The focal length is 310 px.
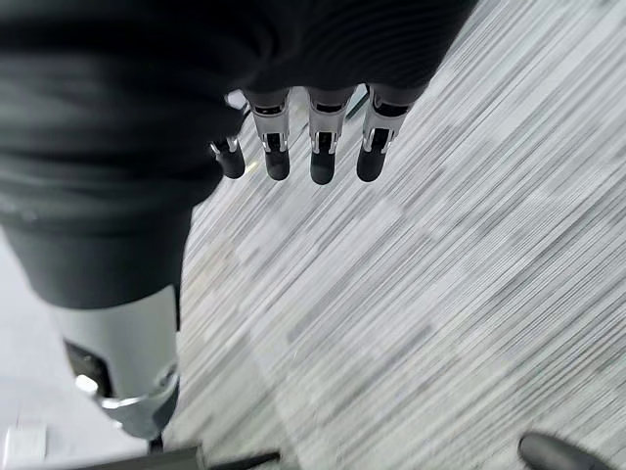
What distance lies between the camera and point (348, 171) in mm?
832

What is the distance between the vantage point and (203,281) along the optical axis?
1.153 m

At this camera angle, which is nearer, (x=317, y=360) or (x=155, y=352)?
(x=155, y=352)

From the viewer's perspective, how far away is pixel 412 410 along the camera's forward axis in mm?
570

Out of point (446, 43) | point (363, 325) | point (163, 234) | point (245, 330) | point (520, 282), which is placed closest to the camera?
point (163, 234)

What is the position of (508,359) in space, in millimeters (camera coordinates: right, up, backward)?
(342, -180, -505)

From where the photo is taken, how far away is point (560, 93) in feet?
1.874

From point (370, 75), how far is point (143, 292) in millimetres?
84

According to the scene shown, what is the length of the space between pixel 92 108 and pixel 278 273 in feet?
2.824

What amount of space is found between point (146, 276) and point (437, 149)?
0.748m

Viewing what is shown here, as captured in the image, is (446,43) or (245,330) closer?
(446,43)

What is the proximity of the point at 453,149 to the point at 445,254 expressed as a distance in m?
0.235

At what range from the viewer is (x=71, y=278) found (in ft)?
0.190

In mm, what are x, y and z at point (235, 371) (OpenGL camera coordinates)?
(-187, -362, -914)

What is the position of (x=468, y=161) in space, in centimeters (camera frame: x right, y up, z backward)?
(35.0, 18.2, -63.9)

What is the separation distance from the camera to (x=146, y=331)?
6.9cm

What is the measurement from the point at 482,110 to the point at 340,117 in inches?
26.01

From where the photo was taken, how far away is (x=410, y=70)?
3.54 inches

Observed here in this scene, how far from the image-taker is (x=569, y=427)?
17.10 inches

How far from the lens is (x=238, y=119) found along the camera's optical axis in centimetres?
7.3

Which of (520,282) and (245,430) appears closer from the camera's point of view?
(520,282)

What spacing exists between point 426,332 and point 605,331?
252mm

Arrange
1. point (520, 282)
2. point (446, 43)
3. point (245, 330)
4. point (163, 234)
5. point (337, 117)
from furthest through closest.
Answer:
point (245, 330), point (520, 282), point (337, 117), point (446, 43), point (163, 234)
